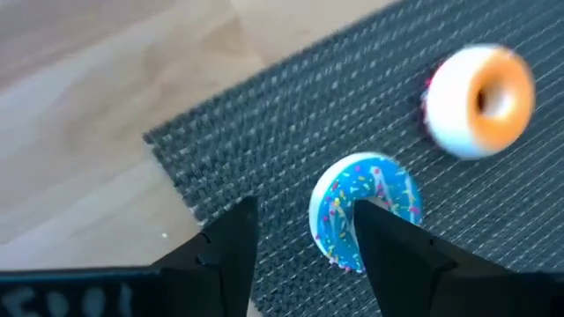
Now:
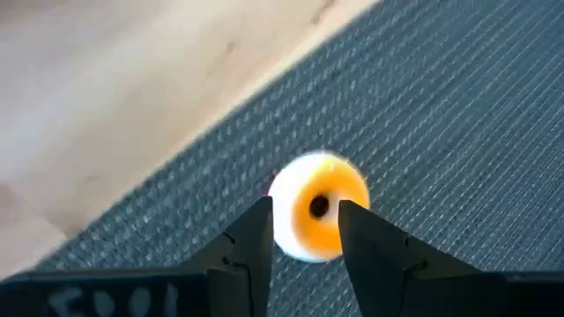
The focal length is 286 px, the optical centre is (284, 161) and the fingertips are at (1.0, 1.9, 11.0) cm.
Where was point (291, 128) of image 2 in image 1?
[470, 17]
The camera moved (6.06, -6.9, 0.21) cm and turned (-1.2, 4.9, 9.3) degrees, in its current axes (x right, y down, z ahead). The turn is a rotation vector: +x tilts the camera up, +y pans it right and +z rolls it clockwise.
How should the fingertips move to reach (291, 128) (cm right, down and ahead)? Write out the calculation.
Match in image 1: (470, 17)
Lens distortion: small
Without the rotation = (470, 17) rotated by (1.2, -4.9, -9.3) degrees = (414, -9)
Parallax in y = -9 − 128 = -137 px
Pixels from centre = -9 − 161 = -170 px
Depth = (focal length × move down − pixels from centre × move ahead) / parallax = (286 × (-6.9) − (-170) × 0.21) / (-137) = (-1973.4 − (-35.7)) / (-137) = -1937.7 / (-137) = 14.1 cm
Right of the camera = (x − centre x) × depth / focal length = (291 − 284) × 14.1 / 286 = 0.3 cm
Down from the camera = (y − centre y) × depth / focal length = (128 − 161) × 14.1 / 286 = -1.6 cm
From the fingertips = (right, down, depth) − fingertips = (0.3, -1.6, 14.1) − (1.0, 1.9, 11.0) = (-0.7, -3.5, 3.1) cm
Would closing now pinch that exact spot? no
